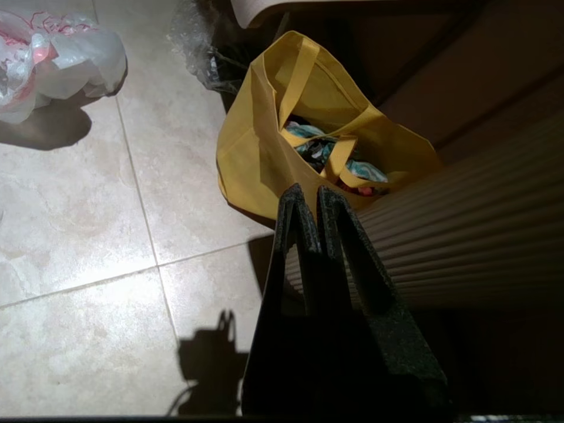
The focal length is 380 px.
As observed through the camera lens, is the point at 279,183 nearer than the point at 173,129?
Yes

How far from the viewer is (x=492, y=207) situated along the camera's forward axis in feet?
0.944

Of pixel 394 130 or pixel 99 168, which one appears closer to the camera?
pixel 394 130

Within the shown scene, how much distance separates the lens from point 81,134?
73.6 centimetres

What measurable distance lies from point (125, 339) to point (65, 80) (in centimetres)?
45.9

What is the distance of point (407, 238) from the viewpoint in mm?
379

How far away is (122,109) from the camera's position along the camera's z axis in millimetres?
771

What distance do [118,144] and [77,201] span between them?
13.6cm

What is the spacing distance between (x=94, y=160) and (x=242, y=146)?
0.293m

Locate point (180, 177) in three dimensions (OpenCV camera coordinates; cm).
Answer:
(-20.5, -6.8, 77.1)

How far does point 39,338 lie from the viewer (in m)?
0.632

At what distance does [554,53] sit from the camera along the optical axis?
534mm

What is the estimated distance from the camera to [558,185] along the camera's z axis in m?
0.242

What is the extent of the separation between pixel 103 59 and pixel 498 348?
0.958m

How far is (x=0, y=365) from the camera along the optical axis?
23.93 inches

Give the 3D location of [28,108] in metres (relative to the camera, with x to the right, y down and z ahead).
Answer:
(-0.405, -0.164, 0.609)

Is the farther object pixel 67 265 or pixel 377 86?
pixel 377 86

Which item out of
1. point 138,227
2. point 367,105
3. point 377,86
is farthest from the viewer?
point 377,86

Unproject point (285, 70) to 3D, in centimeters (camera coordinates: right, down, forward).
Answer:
(0.5, -21.2, 57.2)

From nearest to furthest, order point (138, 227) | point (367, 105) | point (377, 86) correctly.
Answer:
point (367, 105), point (138, 227), point (377, 86)

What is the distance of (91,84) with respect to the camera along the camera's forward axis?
0.729 metres

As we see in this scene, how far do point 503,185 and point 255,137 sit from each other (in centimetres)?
42.9

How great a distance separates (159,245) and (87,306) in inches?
6.29
